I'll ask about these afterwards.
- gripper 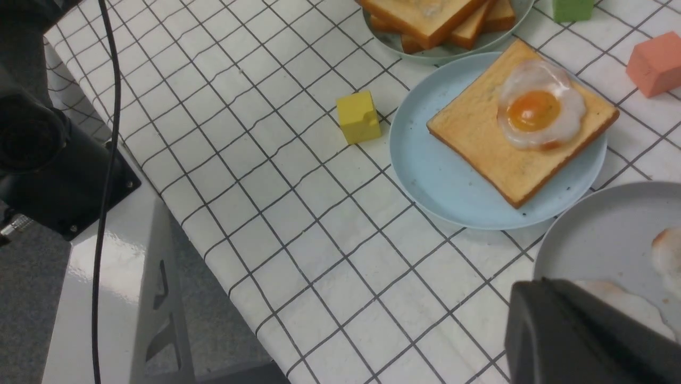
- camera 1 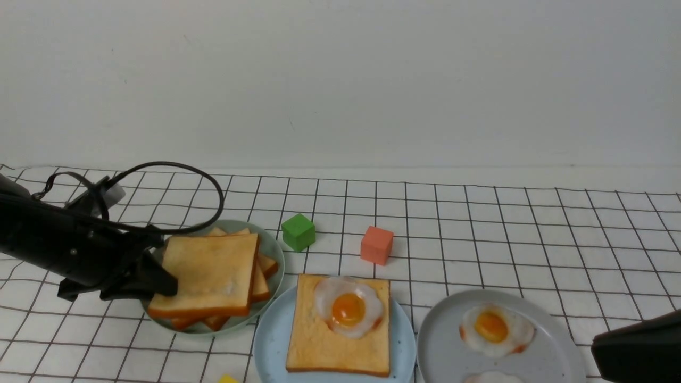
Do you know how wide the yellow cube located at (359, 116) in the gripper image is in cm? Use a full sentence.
The span of the yellow cube located at (359, 116) in the gripper image from edge to edge is 3.8 centimetres.

